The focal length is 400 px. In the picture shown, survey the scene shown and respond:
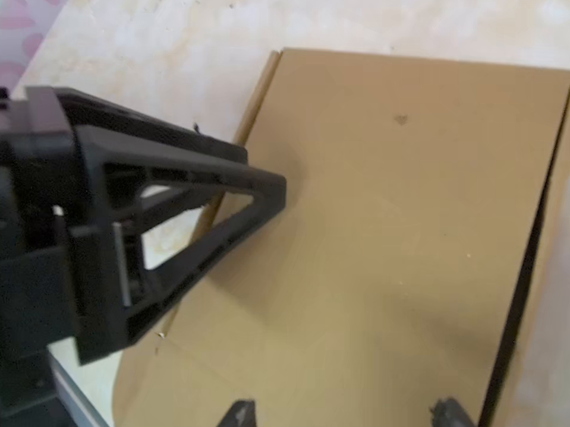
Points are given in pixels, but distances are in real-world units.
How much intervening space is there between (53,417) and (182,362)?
0.158 metres

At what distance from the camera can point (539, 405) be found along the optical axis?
0.514 feet

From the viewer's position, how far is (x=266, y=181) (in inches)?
6.46

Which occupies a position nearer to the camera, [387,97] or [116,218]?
[116,218]

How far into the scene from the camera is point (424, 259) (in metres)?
0.146

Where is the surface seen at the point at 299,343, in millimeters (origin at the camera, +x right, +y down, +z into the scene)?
(7, 49, 165)

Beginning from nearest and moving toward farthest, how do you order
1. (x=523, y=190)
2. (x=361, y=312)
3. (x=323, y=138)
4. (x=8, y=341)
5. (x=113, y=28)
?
1. (x=8, y=341)
2. (x=523, y=190)
3. (x=361, y=312)
4. (x=323, y=138)
5. (x=113, y=28)

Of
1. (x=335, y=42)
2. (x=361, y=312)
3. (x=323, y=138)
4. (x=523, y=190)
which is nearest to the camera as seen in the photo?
(x=523, y=190)

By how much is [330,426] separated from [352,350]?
26 millimetres

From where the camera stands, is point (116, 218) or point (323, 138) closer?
point (116, 218)

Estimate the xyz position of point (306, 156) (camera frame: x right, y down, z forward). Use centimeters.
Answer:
(1.1, -2.5, 18.9)

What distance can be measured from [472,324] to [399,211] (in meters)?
0.048

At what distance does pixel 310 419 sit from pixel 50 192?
113 mm

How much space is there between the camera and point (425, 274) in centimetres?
14.5

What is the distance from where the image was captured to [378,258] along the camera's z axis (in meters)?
0.156

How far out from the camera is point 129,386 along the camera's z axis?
0.204 metres

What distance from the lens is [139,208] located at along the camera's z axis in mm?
128

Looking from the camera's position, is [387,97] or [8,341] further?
[387,97]

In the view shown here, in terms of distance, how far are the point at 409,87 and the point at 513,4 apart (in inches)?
4.01

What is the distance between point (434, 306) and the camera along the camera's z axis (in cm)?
14.0

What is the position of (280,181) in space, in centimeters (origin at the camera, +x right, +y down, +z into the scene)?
(-0.1, -1.3, 16.9)

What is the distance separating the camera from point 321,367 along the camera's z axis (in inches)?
6.20

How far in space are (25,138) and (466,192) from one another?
5.55 inches
